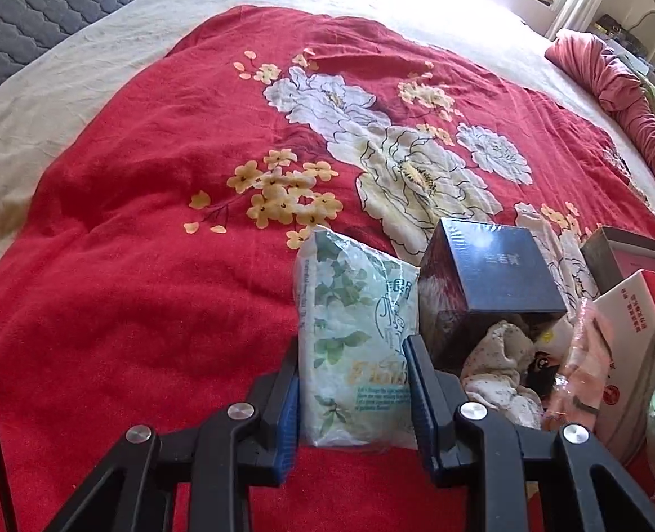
- pixel column 511, row 281 distance from lens: 18.5 centimeters
- measured depth of pixel column 105, row 441: 14.1 centimeters
- pixel column 246, row 94 distance from lens: 33.2 centimeters
- viewer distance to pixel column 570, row 336: 17.2 centimeters
- estimated depth of pixel column 605, row 445: 18.0 centimeters
- pixel column 457, row 71/pixel column 613, row 394 closer to camera: pixel column 613, row 394
- dist pixel column 105, row 441 to pixel column 457, row 71: 62.5 centimeters
